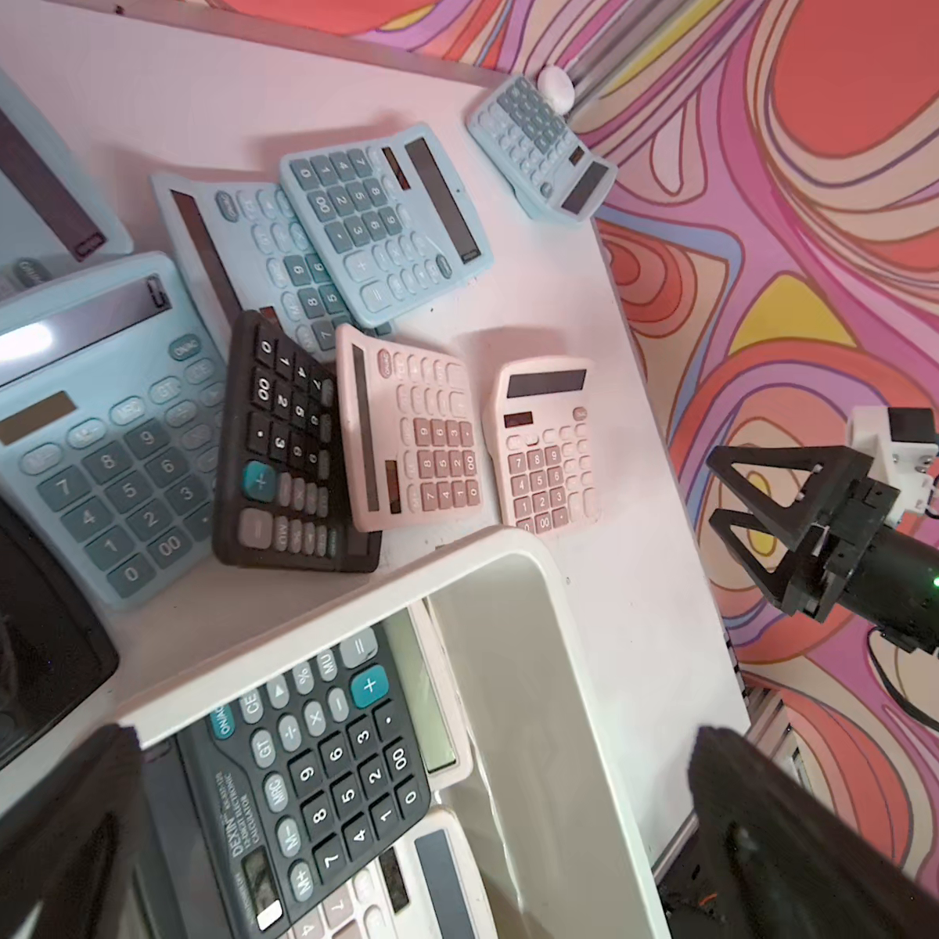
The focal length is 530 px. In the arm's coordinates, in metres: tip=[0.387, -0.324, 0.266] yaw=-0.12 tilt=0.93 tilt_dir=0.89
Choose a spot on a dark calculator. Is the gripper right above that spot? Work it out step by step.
Dark calculator: at (291, 442)
Spot straight below the gripper: (185, 669)
Gap right in the image ≈ 0.026 m
Gap up in the image ≈ 0.110 m
Image right, in the arm's axes = (cos(yaw), sin(yaw)) = (cos(-0.12), sin(-0.12)) = (0.993, -0.120)
Image up, in the arm's axes = (-sin(yaw), cos(yaw)) = (0.120, 0.993)
Move = gap right × image right + gap up × image up = 0.026 × (0.993, -0.120) + 0.110 × (0.120, 0.993) = (0.039, 0.106) m
New position = tip + move = (0.387, -0.324) + (0.039, 0.106) = (0.426, -0.218) m
Distance to move = √(0.039² + 0.106²) = 0.113 m
Lined up (within 0.02 m)? 0.113 ≥ 0.02, so no
